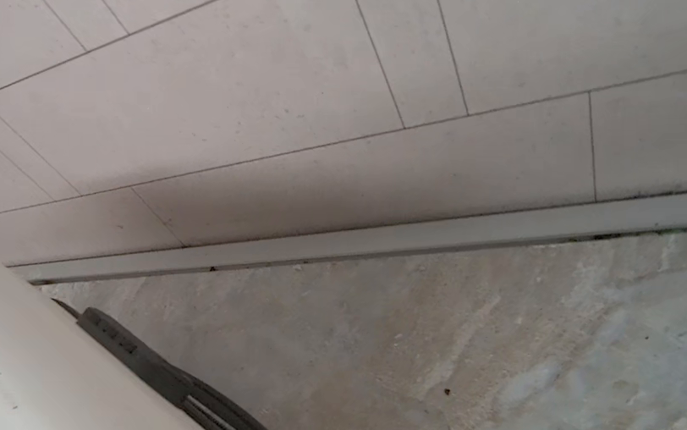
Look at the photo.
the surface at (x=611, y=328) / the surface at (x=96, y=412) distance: 11.4 inches
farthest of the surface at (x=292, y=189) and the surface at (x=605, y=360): The surface at (x=292, y=189)
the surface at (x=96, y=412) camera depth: 7.0 inches
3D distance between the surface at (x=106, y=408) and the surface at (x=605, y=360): 10.9 inches
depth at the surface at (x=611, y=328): 14.1 inches
